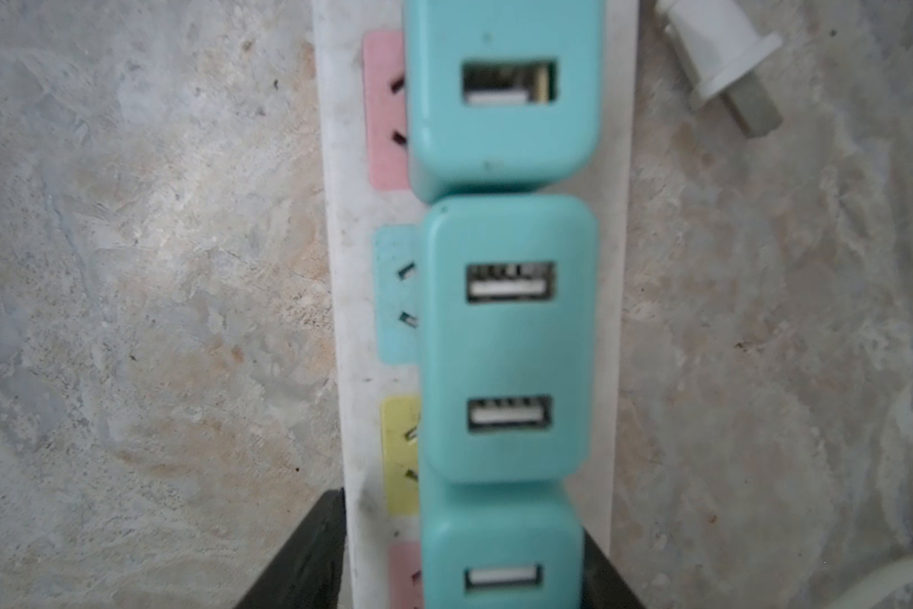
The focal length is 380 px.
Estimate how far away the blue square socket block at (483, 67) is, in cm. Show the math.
True size ≈ 2.9 cm
Opposite edges: (406, 67), (602, 67)
Size in the image = 602 - 406 = 196 px
Depth = focal length × true size / size in the image = 380 × 2.9 / 196 = 5.6 cm
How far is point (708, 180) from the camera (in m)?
0.14
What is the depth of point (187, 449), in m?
0.14
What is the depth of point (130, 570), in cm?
15.0
